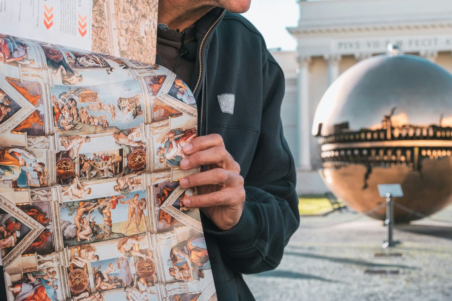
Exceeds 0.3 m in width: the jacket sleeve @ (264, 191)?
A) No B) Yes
A
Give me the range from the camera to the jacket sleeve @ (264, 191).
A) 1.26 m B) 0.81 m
A
